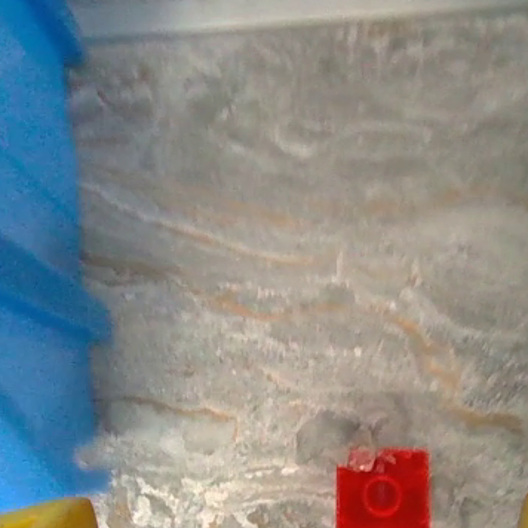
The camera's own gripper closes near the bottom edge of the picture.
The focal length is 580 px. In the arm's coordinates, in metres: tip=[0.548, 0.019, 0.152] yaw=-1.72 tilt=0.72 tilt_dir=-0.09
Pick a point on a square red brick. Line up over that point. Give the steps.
Square red brick: at (384, 500)
Where the gripper would land: (327, 494)
Gap right in the image ≈ 0.019 m
Gap up in the image ≈ -0.001 m
Image right, in the arm's axes = (cos(yaw), sin(yaw)) = (cos(-1.72), sin(-1.72)) = (-0.149, -0.989)
Image up, in the arm's axes = (-sin(yaw), cos(yaw)) = (0.989, -0.149)
Move = gap right * image right + gap up * image up = 0.019 * (-0.149, -0.989) + (-0.001) * (0.989, -0.149) = (-0.004, -0.019) m
Goal = tip + move = (0.548, 0.019) + (-0.004, -0.019) = (0.544, 0.000) m
Length of the move = sqrt((-0.004)^2 + (-0.019)^2) = 0.019 m
Already lined up (within 0.02 m)? 0.019 < 0.02, so yes
